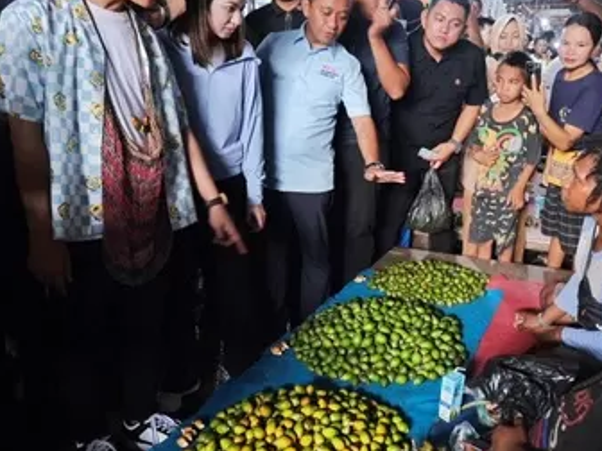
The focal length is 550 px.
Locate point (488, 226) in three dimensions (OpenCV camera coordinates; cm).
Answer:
(158, 1, 452)

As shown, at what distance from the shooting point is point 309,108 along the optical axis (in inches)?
135

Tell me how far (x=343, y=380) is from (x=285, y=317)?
1599 mm

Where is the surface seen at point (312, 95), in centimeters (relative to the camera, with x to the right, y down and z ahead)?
(8, -82, 342)

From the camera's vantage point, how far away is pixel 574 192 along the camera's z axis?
92.5 inches

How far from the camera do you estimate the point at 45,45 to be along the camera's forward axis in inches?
81.0

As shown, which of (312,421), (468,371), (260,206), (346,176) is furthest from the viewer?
(346,176)

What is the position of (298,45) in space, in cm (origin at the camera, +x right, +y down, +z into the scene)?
(-1, -113, 342)

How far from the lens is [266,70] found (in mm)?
3532

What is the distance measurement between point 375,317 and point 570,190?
106 cm

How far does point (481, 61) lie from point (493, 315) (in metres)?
2.29

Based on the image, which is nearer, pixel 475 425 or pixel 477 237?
pixel 475 425

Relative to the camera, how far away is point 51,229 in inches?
86.2

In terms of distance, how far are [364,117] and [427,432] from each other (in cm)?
214

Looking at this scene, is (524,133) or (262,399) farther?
(524,133)

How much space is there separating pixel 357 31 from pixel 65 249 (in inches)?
102

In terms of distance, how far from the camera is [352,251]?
4148 mm

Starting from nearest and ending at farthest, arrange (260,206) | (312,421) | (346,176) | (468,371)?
(312,421), (468,371), (260,206), (346,176)

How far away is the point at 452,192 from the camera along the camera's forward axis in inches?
178

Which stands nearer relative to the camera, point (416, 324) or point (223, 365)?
point (416, 324)

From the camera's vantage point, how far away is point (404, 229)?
4629 mm

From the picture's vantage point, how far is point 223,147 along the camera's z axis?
3.21m

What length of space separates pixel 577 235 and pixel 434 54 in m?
1.77
